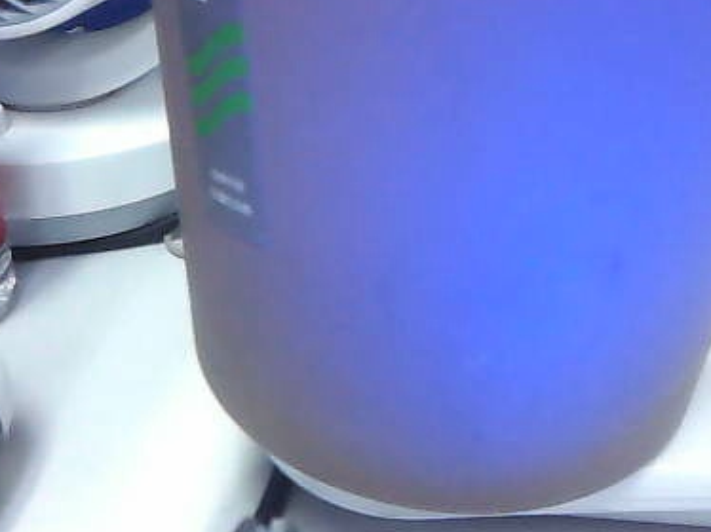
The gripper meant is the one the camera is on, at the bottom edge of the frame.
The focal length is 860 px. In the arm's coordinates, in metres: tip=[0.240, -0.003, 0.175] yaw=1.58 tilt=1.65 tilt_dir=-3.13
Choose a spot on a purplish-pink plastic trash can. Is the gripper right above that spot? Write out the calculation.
Purplish-pink plastic trash can: at (487, 86)
Going straight down, the gripper lands: below the picture
Offset right in the picture ≈ 0.035 m
Offset up in the picture ≈ 0.089 m
Picture right, in the arm's axes = (cos(yaw), sin(yaw)) = (cos(1.58), sin(1.58)) = (-0.009, 1.000)
Picture up, in the arm's axes = (-sin(yaw), cos(yaw)) = (-1.000, -0.009)
Move = offset right × picture right + offset up × picture up = 0.035 × (-0.009, 1.000) + 0.089 × (-1.000, -0.009) = (-0.089, 0.034) m
Goal = tip + move = (0.240, -0.003) + (-0.089, 0.034) = (0.151, 0.031) m
Length of the move = √((-0.089)² + 0.034²) = 0.095 m
Lined up (within 0.02 m)? 0.095 ≥ 0.02, so no
